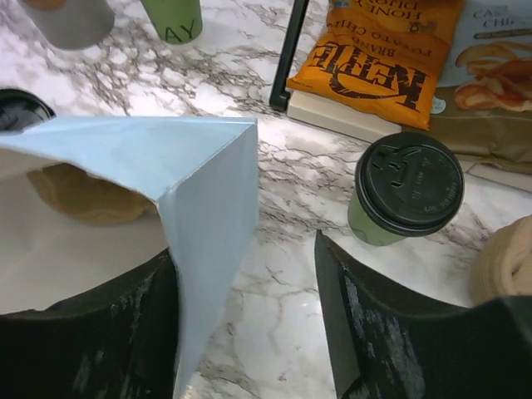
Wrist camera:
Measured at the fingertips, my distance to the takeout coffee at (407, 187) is 6.5 inches.
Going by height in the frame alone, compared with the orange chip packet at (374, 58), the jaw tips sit lower.
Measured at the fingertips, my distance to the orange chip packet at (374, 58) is 12.8 inches.
